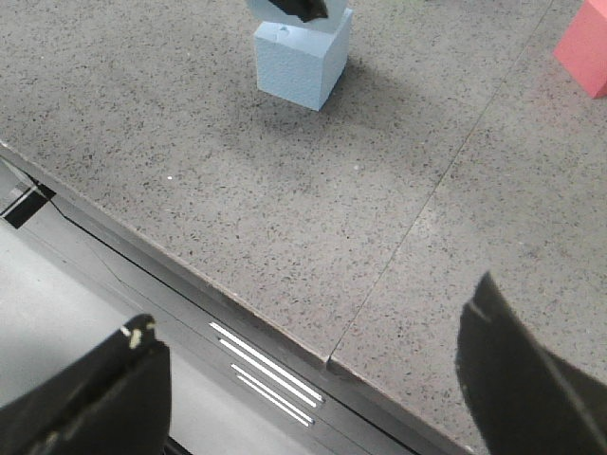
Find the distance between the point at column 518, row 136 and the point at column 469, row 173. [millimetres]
61 millimetres.
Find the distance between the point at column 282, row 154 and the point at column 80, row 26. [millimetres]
242 millimetres.
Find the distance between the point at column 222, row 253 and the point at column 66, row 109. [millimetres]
192 millimetres.
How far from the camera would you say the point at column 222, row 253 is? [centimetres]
33.5 centimetres.
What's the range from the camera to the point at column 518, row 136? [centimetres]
39.5 centimetres.
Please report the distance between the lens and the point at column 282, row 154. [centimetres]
37.9 centimetres.
